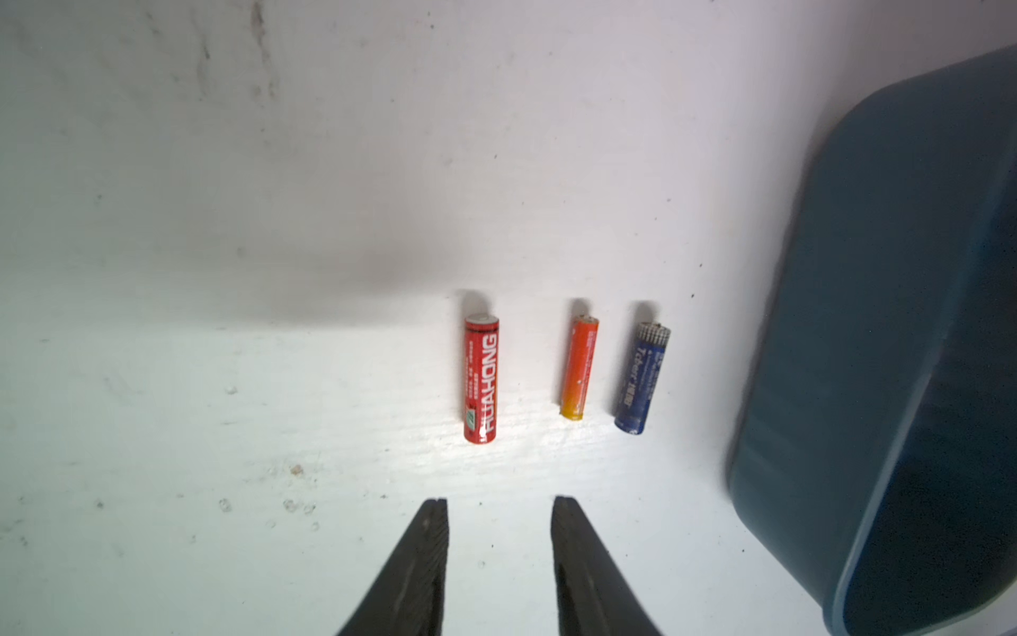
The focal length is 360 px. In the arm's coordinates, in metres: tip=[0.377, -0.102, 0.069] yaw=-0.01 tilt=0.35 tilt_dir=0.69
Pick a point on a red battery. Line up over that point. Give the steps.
Red battery: at (480, 379)
Going straight down, the gripper lands at: (469, 415)
Error right in the image ≈ 0.005 m
Error up in the image ≈ 0.015 m
Image right, in the arm's axes = (cos(yaw), sin(yaw)) = (cos(-0.01), sin(-0.01)) = (1.000, -0.010)
Image up, in the arm's axes = (-sin(yaw), cos(yaw)) = (0.010, 1.000)
Move = error right × image right + error up × image up = 0.005 × (1.000, -0.010) + 0.015 × (0.010, 1.000) = (0.005, 0.015) m
Goal = tip + move = (0.377, -0.102) + (0.005, 0.015) = (0.382, -0.087) m
Length of the move = √(0.005² + 0.015²) = 0.016 m
Already lined up (within 0.02 m)? 0.016 < 0.02, so yes
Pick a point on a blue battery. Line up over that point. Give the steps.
Blue battery: at (642, 377)
Going straight down, the gripper lands at: (469, 415)
Error right in the image ≈ 0.077 m
Error up in the image ≈ 0.009 m
Image right, in the arm's axes = (cos(yaw), sin(yaw)) = (cos(-0.01), sin(-0.01)) = (1.000, -0.010)
Image up, in the arm's axes = (-sin(yaw), cos(yaw)) = (0.010, 1.000)
Move = error right × image right + error up × image up = 0.077 × (1.000, -0.010) + 0.009 × (0.010, 1.000) = (0.077, 0.008) m
Goal = tip + move = (0.377, -0.102) + (0.077, 0.008) = (0.454, -0.094) m
Length of the move = √(0.077² + 0.008²) = 0.077 m
Already lined up (within 0.02 m)? 0.077 ≥ 0.02, so no
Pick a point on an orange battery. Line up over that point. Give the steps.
Orange battery: at (578, 368)
Going straight down, the gripper lands at: (469, 415)
Error right in the image ≈ 0.047 m
Error up in the image ≈ 0.015 m
Image right, in the arm's axes = (cos(yaw), sin(yaw)) = (cos(-0.01), sin(-0.01)) = (1.000, -0.010)
Image up, in the arm's axes = (-sin(yaw), cos(yaw)) = (0.010, 1.000)
Move = error right × image right + error up × image up = 0.047 × (1.000, -0.010) + 0.015 × (0.010, 1.000) = (0.047, 0.015) m
Goal = tip + move = (0.377, -0.102) + (0.047, 0.015) = (0.424, -0.087) m
Length of the move = √(0.047² + 0.015²) = 0.049 m
Already lined up (within 0.02 m)? 0.049 ≥ 0.02, so no
